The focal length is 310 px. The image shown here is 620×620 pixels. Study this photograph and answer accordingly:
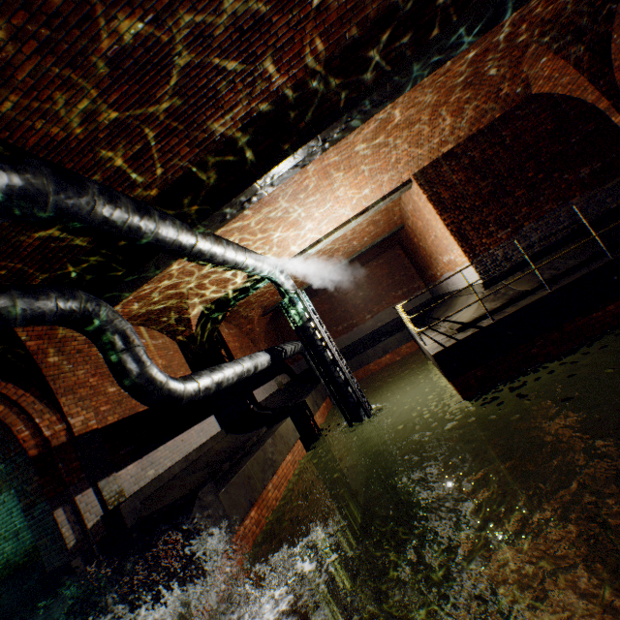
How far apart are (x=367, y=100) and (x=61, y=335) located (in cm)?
711

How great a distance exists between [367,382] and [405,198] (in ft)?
32.9

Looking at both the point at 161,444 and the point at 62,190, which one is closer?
the point at 62,190

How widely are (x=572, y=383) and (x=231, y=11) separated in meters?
8.33

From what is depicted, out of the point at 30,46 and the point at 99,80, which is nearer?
the point at 30,46

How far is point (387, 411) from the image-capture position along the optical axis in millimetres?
16953

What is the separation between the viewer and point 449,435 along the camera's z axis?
538 inches

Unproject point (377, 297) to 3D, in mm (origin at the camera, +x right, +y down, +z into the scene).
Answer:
(4188, -753, 19281)

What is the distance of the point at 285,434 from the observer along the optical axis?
900 centimetres

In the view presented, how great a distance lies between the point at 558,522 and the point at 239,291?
1004cm

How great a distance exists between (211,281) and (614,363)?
9778mm

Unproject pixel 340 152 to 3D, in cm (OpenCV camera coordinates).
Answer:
(64, -329, 649)

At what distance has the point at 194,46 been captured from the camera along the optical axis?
3273mm

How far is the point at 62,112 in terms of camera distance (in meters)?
3.20

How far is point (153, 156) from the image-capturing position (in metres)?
4.18

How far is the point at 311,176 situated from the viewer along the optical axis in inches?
268

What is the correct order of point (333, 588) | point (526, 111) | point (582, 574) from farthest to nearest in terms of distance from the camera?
point (526, 111), point (333, 588), point (582, 574)

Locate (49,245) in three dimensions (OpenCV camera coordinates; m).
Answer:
(-3.89, -0.96, 4.64)

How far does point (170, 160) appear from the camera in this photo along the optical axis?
14.2 feet

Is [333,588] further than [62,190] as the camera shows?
Yes

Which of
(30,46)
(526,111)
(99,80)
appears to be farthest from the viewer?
(526,111)

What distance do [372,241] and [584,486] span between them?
1097cm

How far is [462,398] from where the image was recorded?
6.88 meters
